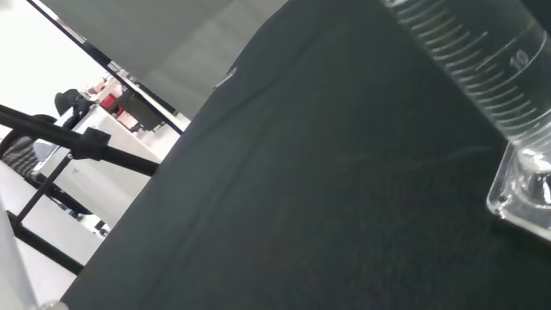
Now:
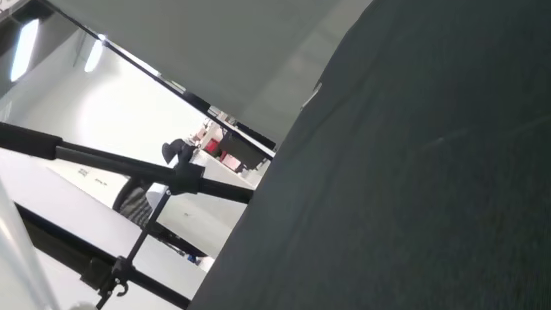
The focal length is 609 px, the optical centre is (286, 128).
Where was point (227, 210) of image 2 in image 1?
[118, 171]
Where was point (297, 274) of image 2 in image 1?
[200, 259]
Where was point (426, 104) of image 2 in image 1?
[336, 119]
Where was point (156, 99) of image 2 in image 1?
[53, 45]
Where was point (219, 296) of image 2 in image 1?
[115, 267]
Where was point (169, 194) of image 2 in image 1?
[70, 158]
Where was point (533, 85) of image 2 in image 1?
[429, 127]
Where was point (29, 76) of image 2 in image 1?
out of view
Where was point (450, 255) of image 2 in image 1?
[344, 266]
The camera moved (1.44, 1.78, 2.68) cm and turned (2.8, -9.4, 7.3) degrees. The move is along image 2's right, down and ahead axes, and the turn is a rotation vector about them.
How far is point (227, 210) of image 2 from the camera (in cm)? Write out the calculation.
Same point in image 1: (118, 171)
Lens distortion: small
Corrected for the turn = (118, 171) rotated by (-2.8, 9.4, -7.3) degrees = (229, 214)
Disparity in y = 214 - 210 = 4 px, too small to triangulate
Estimated depth ≈ 280.3 cm
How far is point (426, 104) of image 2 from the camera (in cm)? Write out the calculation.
Same point in image 1: (336, 119)
Lens distortion: small
Corrected for the turn = (336, 119) rotated by (-2.8, 9.4, -7.3) degrees = (439, 136)
Disparity in y = 136 - 104 = 32 px
Pixels from centre = 136 - 128 = 8 px
Depth = (focal length × move down - pixels from centre × move ahead) / disparity = (609 × 1.78 - 8 × 2.68) / 32 = (1084.02 - 21.44) / 32 = 1062.58 / 32 = 33.2 cm
